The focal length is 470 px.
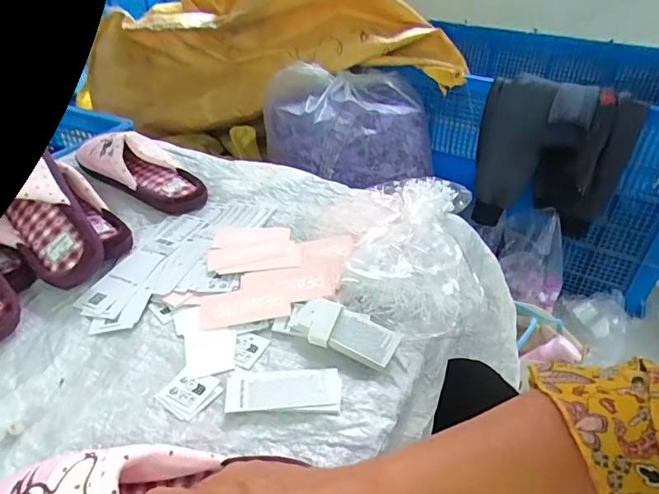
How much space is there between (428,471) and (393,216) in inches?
14.72

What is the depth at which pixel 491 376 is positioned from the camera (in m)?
0.568

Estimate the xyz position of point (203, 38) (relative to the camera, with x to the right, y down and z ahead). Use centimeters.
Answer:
(-32.1, -53.1, 119.3)

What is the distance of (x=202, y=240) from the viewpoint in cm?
58.8

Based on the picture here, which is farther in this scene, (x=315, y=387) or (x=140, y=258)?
(x=140, y=258)

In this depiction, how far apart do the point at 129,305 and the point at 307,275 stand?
0.637ft

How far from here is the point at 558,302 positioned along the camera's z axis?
1230 mm

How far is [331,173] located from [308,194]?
0.417 m

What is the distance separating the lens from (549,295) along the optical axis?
118.5 cm

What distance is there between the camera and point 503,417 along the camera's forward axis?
0.285 m

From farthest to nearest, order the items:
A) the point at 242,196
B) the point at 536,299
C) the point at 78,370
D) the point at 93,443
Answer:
the point at 536,299 > the point at 242,196 > the point at 78,370 > the point at 93,443

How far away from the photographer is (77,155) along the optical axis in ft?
2.339

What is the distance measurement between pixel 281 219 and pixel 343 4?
0.717m

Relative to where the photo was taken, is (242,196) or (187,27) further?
(187,27)

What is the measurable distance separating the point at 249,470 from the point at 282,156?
96.1 cm

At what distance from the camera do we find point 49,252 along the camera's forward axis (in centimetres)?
51.9

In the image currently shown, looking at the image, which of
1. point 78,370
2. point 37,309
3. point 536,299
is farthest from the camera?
point 536,299

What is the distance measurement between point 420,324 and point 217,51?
1.017 meters

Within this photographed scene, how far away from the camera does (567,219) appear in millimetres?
1154

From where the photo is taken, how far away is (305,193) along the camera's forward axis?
0.684 metres

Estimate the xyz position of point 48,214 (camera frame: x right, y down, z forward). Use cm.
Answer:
(-31.8, -3.7, 53.0)

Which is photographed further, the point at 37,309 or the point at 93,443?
the point at 37,309

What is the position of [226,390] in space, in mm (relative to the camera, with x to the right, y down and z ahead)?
(-91, 128, 418)
